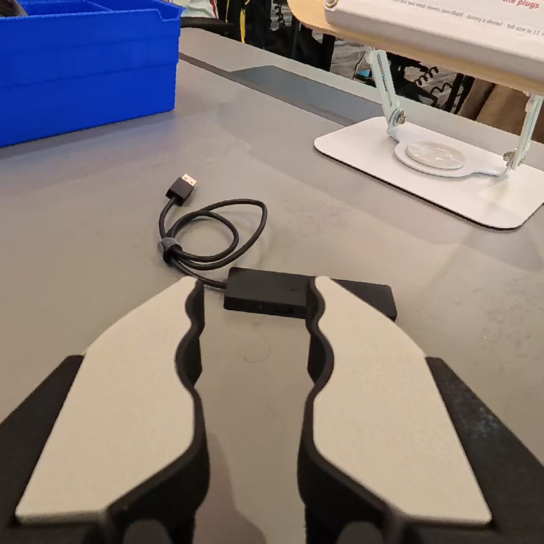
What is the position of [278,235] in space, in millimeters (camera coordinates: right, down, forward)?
(4, -27, 329)

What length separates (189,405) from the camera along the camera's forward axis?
0.077 m

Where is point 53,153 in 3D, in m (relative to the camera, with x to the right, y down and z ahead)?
(-0.207, -0.109, 0.394)

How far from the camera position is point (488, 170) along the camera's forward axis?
453 millimetres

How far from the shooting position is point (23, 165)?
1.221 ft

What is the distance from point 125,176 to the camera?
0.375 m

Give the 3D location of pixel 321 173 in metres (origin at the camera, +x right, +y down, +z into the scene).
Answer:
(0.048, -0.095, 0.423)

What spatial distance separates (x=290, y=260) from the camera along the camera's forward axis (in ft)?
0.997

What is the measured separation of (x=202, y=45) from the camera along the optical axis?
2.552ft

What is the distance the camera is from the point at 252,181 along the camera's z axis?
15.49 inches

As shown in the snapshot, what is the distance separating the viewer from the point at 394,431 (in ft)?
0.241

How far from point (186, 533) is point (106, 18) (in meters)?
0.429

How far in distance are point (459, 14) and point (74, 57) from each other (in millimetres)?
325

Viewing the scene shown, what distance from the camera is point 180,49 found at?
0.743 metres
